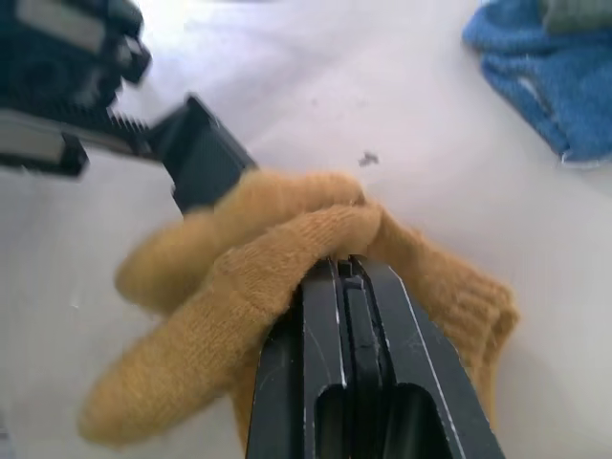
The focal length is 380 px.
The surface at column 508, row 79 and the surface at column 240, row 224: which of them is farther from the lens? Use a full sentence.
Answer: For the surface at column 508, row 79 versus the surface at column 240, row 224, the deeper object is the surface at column 508, row 79.
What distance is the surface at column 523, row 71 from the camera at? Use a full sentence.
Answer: The surface at column 523, row 71 lies at roughly 6.6 in from the camera.
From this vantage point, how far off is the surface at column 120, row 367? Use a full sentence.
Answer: The depth of the surface at column 120, row 367 is 2.8 in.
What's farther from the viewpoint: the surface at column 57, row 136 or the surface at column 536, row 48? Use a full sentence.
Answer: Depth comparison of the surface at column 57, row 136 and the surface at column 536, row 48: the farther is the surface at column 536, row 48.
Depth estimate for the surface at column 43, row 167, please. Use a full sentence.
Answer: The surface at column 43, row 167 appears at a camera distance of 4.7 in.
